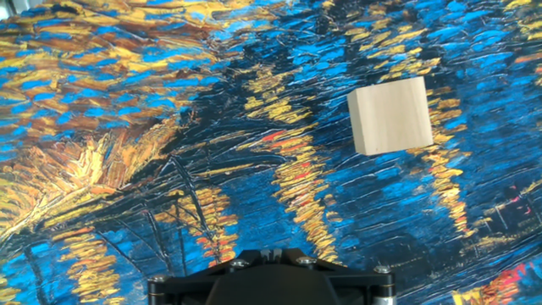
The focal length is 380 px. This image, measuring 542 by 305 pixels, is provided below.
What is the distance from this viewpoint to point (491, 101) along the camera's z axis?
389mm

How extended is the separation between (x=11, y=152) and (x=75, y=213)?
0.10 metres

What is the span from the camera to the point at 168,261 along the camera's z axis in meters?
0.42

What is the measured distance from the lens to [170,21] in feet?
1.31

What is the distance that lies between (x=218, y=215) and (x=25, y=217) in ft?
0.70

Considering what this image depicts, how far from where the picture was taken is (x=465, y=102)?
1.274ft

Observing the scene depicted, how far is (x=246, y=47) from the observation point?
0.40 m

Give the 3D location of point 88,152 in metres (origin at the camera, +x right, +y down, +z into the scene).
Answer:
(-0.200, -0.006, 0.413)

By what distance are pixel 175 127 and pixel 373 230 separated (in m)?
0.23

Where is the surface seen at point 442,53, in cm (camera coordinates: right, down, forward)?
(17.0, -10.5, 38.8)

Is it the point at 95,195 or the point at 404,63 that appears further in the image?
the point at 95,195

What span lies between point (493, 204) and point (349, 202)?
147 mm

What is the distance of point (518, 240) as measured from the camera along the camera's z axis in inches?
15.36

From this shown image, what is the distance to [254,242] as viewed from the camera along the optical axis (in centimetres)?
41.1

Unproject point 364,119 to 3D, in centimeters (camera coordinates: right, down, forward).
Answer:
(8.0, -3.4, 33.8)

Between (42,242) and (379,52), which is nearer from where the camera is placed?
(379,52)

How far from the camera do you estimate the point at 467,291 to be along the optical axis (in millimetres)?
398

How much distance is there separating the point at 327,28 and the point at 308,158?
134 millimetres

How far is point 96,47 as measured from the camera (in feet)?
1.33

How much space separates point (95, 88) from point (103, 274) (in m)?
0.20
